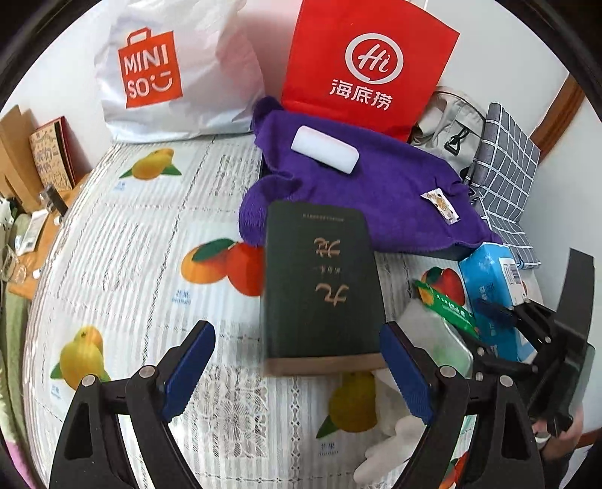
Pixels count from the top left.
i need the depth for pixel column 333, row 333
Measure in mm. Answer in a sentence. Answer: I'd say 125mm.
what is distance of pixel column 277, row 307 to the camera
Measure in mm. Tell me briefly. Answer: About 128mm from the camera.
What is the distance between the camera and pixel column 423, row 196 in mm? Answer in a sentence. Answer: Its depth is about 296mm.
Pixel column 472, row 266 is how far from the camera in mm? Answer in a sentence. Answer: I'd say 234mm.
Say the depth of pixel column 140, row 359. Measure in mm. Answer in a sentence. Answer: I'd say 142mm.
